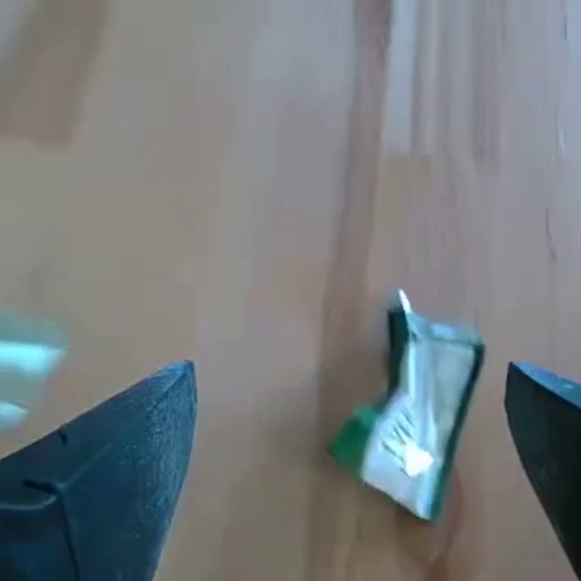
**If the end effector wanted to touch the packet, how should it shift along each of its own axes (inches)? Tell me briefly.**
0.7 inches right, 1.0 inches down and 0.8 inches forward, relative to the hand.

